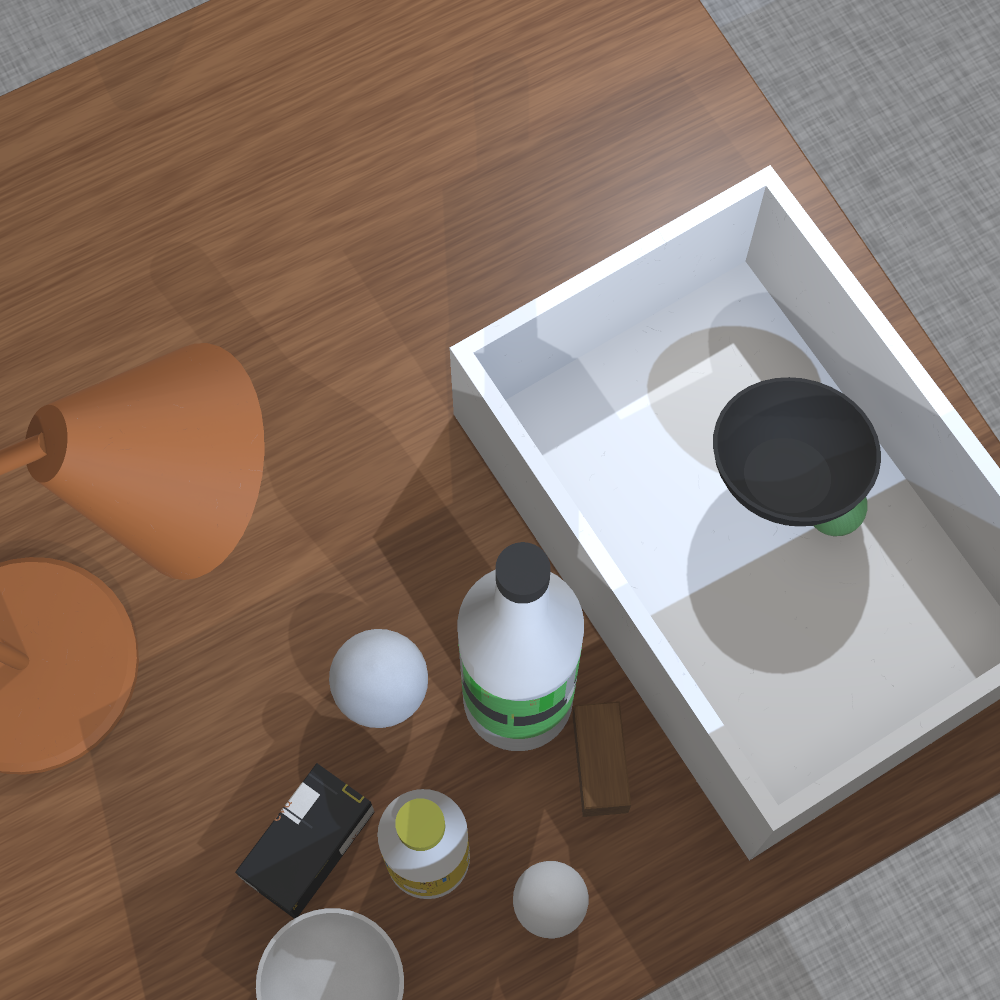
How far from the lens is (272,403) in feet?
4.559

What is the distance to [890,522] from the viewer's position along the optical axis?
135.6 cm

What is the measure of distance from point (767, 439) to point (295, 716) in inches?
15.00

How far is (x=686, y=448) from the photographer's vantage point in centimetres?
137.5

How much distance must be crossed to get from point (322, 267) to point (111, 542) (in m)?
0.259

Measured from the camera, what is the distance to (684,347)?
4.596 feet

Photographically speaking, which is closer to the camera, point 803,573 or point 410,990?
point 410,990

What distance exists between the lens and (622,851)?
1283mm

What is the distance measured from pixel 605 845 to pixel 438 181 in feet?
1.694

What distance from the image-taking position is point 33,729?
1.292 metres

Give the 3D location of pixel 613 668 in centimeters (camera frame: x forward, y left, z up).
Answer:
(132.4, -7.9, -11.7)

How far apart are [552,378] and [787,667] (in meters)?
0.270

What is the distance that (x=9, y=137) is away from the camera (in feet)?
4.796

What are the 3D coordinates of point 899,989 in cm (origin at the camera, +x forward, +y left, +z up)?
(216.2, -45.3, -55.5)

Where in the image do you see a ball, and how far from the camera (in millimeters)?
(378,678), 1254 millimeters

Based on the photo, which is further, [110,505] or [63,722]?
[63,722]

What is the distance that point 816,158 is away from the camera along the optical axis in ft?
8.241

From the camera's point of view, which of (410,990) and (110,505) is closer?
(110,505)
